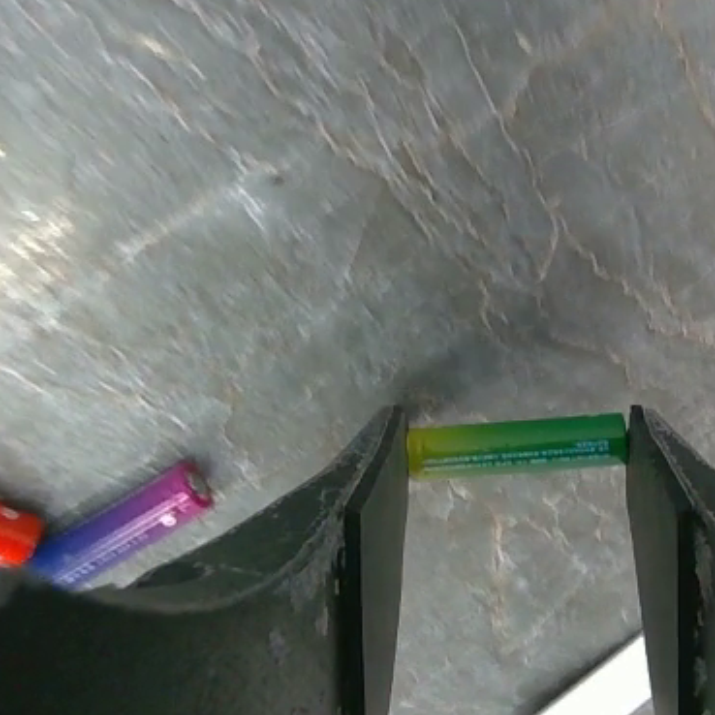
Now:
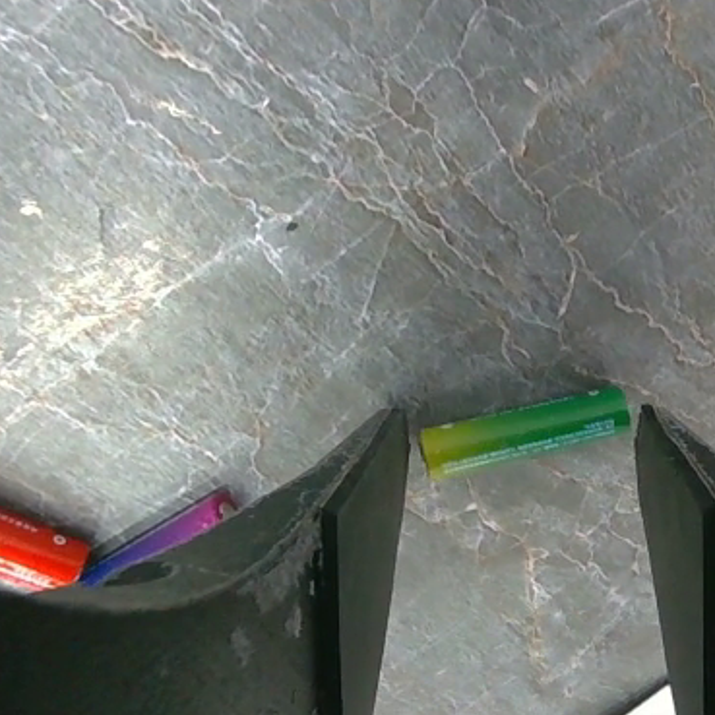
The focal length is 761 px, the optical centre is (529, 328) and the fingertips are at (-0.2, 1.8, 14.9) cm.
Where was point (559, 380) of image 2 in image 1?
[535, 346]
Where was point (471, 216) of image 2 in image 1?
[459, 176]
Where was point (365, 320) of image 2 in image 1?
[347, 281]
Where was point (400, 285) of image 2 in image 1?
[384, 245]
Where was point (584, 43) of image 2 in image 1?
[578, 5]
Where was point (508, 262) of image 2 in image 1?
[493, 225]
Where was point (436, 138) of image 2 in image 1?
[429, 94]
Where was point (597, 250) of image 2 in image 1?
[579, 216]
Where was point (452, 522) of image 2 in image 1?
[423, 491]
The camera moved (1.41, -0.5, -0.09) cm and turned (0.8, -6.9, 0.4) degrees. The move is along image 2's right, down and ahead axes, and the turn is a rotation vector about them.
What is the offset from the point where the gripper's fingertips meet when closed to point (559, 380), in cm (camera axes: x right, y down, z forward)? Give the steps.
In image 1: (535, 346)
Lens distortion: small
Without the rotation = (535, 346) rotated by (-0.8, 6.9, -0.4) degrees = (627, 356)
Disparity in x = 627 - 559 = 68 px
Pixels from centre = 627 - 529 = 98 px
Depth = (focal length × move right - pixels from centre × move ahead) / disparity = (761 × 1.41 - 98 × (-0.09)) / 68 = (1073.01 - (-8.82)) / 68 = 1081.83 / 68 = 15.9 cm
Right of the camera = (x - centre x) × depth / focal length = (559 - 529) × 15.9 / 761 = 0.6 cm
Down from the camera = (y - centre y) × depth / focal length = (380 - 328) × 15.9 / 761 = 1.1 cm
Offset = (right, down, depth) - fingertips = (0.6, 1.1, 15.9) - (-0.2, 1.8, 14.9) = (0.8, -0.7, 1.0) cm
Would closing now pinch that exact spot? maybe
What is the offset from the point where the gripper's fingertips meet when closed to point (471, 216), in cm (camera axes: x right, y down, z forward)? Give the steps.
In image 1: (459, 176)
Lens distortion: small
Without the rotation = (459, 176) rotated by (-0.8, 6.9, -0.4) degrees = (550, 188)
Disparity in x = 550 - 471 = 79 px
Pixels from centre = 550 - 529 = 21 px
Depth = (focal length × move right - pixels from centre × move ahead) / disparity = (761 × 1.41 - 21 × (-0.09)) / 79 = (1073.01 - (-1.89)) / 79 = 1074.9 / 79 = 13.6 cm
Right of the camera = (x - centre x) × depth / focal length = (471 - 529) × 13.6 / 761 = -1.0 cm
Down from the camera = (y - centre y) × depth / focal length = (216 - 328) × 13.6 / 761 = -2.0 cm
Offset = (right, down, depth) - fingertips = (-1.0, -2.0, 13.6) - (-0.2, 1.8, 14.9) = (-0.8, -3.8, -1.3) cm
Would closing now pinch that exact spot? no
